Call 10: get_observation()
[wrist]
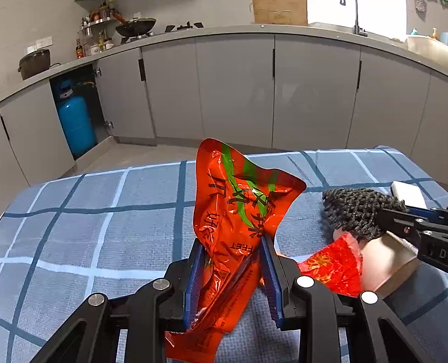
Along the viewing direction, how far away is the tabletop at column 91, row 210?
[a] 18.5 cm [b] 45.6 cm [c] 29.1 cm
[c]
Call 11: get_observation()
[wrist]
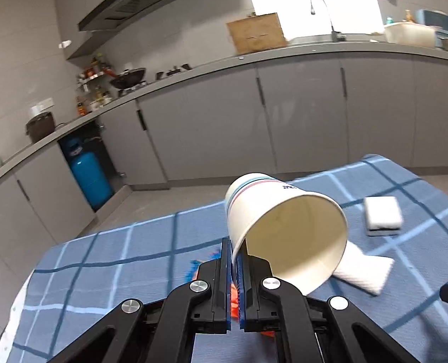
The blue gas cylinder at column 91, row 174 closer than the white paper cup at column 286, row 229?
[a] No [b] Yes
[a]
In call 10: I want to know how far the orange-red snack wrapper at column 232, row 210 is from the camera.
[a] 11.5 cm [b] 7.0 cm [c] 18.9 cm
[a]
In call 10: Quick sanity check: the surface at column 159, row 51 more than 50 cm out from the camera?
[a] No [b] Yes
[b]
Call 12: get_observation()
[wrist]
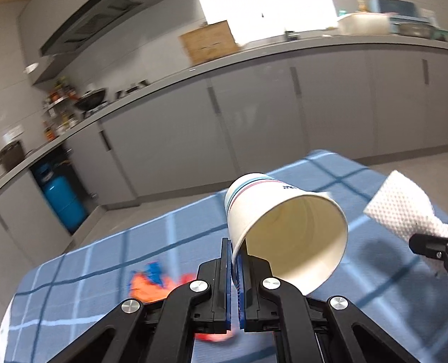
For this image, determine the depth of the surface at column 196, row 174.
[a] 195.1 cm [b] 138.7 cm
[b]
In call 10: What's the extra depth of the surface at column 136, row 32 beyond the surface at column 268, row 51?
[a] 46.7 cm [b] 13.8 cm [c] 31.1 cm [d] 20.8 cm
[c]
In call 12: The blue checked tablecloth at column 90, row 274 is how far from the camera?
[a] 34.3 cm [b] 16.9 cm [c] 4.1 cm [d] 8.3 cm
[a]
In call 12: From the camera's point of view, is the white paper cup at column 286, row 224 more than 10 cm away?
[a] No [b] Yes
[b]
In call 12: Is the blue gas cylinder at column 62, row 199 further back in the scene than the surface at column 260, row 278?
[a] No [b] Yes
[b]
